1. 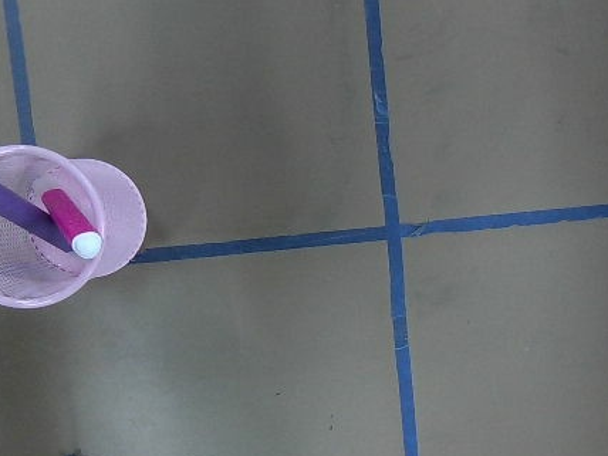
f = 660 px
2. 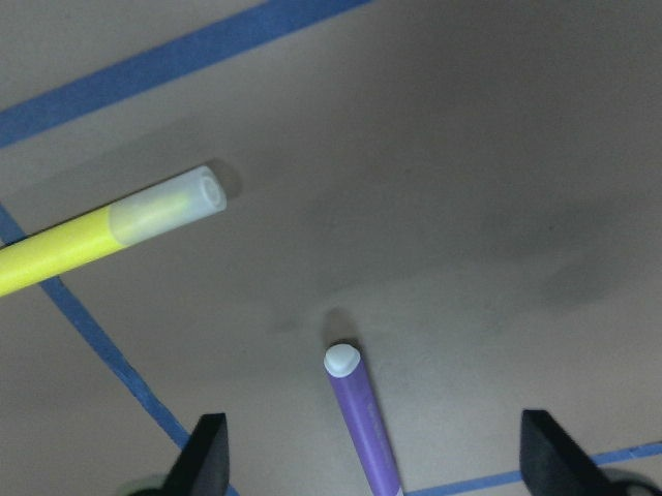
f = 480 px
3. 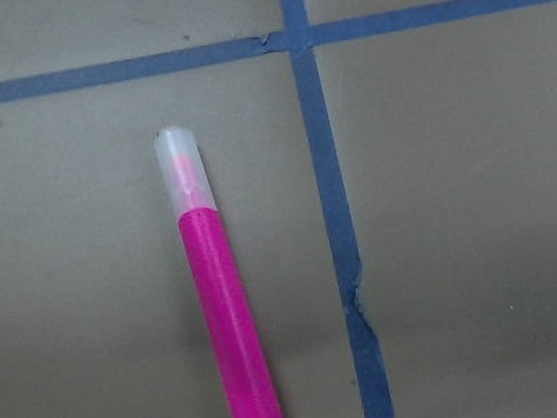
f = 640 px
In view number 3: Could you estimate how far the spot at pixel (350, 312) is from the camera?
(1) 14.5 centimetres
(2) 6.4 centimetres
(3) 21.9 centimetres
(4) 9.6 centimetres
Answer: (3)
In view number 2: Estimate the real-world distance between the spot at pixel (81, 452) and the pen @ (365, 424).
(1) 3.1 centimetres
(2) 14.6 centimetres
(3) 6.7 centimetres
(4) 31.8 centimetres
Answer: (2)
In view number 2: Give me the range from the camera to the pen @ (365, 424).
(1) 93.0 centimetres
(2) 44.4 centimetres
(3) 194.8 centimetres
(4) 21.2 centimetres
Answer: (4)
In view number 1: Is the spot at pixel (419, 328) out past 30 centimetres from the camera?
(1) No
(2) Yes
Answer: (2)
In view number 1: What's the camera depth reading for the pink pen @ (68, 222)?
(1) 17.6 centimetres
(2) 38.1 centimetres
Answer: (2)
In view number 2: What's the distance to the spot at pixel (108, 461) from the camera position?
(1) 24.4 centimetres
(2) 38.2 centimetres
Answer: (1)
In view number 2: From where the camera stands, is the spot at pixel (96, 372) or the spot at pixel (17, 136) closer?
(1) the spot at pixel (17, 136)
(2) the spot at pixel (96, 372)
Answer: (1)
